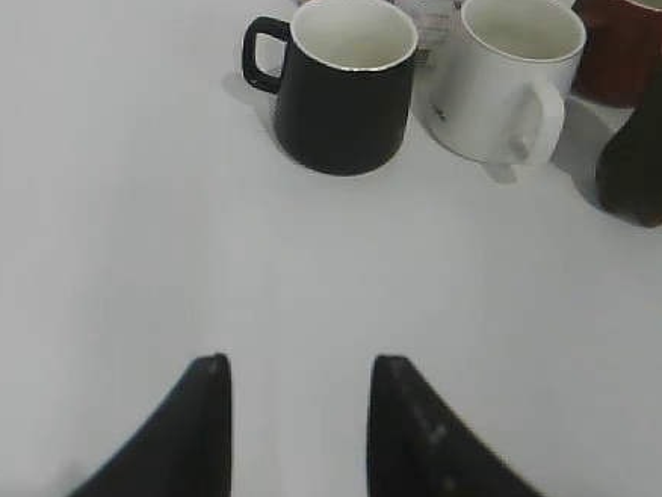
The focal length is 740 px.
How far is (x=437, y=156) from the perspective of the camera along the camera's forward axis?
1.686 feet

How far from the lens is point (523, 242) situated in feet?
1.547

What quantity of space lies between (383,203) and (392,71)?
8.8 cm

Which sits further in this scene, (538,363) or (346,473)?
(538,363)

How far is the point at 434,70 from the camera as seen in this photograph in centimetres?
57.2

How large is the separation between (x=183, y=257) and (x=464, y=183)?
19.4cm

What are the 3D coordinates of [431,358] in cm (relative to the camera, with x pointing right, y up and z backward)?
(5.4, -5.9, -40.7)

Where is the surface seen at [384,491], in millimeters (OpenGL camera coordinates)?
(7, -33, -105)

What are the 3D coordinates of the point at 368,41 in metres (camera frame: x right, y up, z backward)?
(0.025, 0.139, -0.497)

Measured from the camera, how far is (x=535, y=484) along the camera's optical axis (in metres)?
0.369

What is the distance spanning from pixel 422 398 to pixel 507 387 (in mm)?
314

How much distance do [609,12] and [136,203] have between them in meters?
0.353

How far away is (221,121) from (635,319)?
0.946ft

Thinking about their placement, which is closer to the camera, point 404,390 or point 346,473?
point 404,390

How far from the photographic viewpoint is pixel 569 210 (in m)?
0.495

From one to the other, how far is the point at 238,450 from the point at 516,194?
0.255 meters

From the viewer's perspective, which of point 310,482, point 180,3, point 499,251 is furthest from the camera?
point 180,3

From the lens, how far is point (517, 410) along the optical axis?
394 millimetres

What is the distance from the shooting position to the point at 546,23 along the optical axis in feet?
1.663

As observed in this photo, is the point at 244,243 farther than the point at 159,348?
Yes

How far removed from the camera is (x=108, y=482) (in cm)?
8.1

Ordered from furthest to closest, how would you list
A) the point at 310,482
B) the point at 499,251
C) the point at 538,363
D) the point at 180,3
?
the point at 180,3
the point at 499,251
the point at 538,363
the point at 310,482

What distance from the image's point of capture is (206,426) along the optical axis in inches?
3.70
